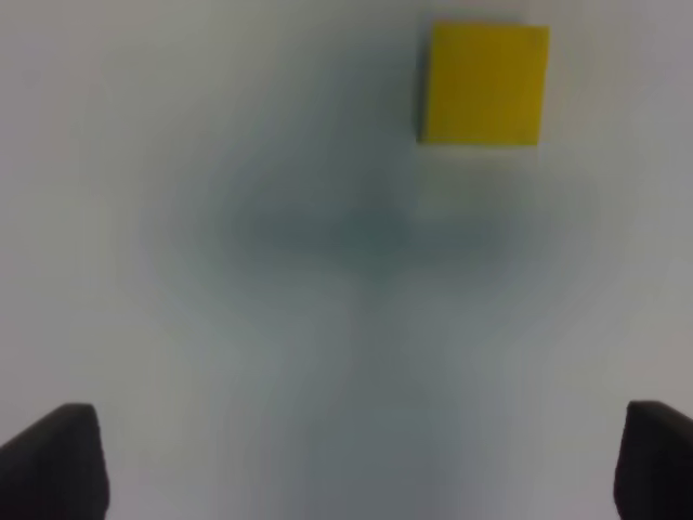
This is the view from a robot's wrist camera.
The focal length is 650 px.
Query: How far from the camera would you say the yellow cube is, in meters? A rough figure will do.
Result: 0.24 metres.
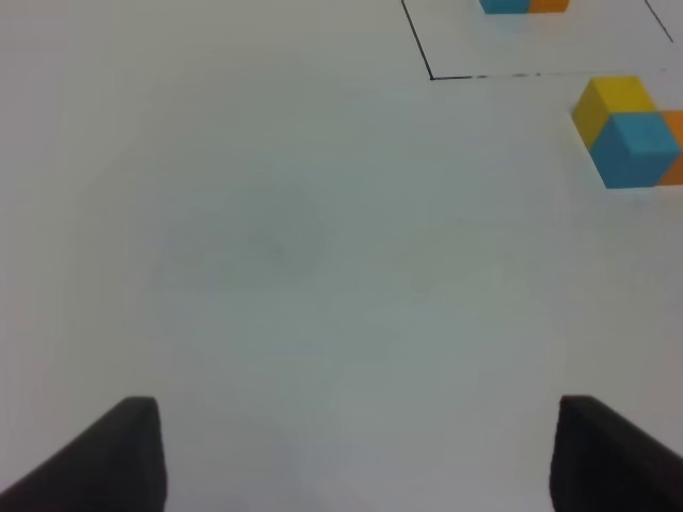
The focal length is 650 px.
Query: How far from the camera would you say the blue cube near (636, 148) is, in meters? A rough figure will do.
Result: 0.45 metres.
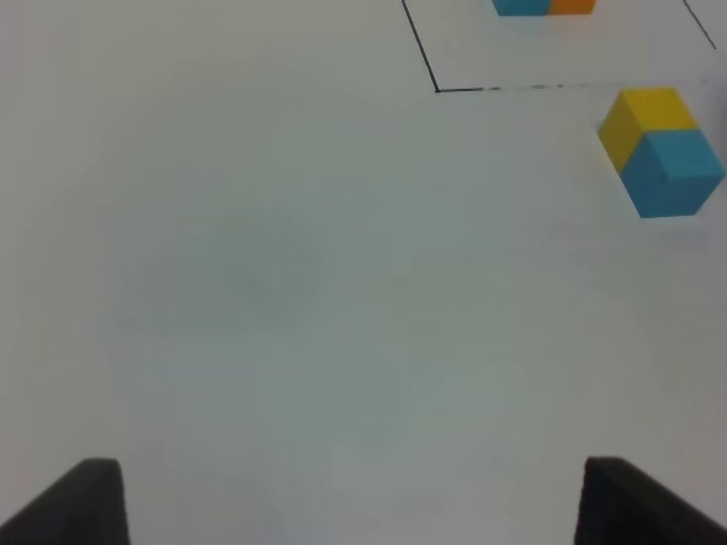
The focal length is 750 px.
Query: How far from the camera would you say the blue cube near (673, 172) is, in meters? A rough figure will do.
Result: 0.45 metres.
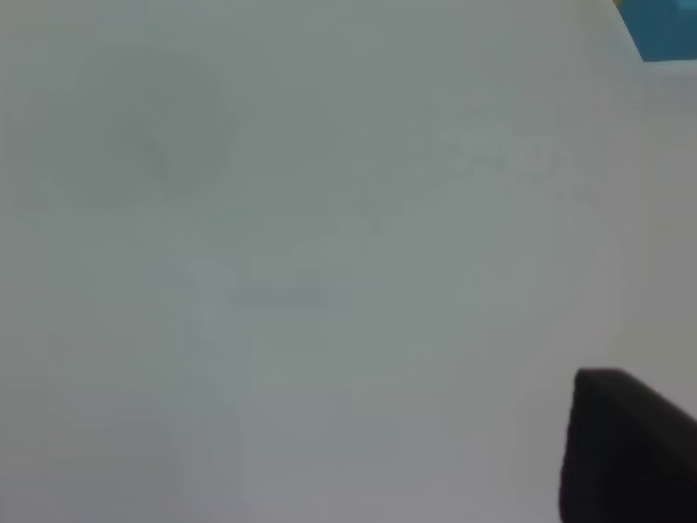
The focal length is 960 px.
Query: How far from the camera would you say the blue cube near (685, 3) is, in meters? A rough figure will do.
Result: 0.45 metres.
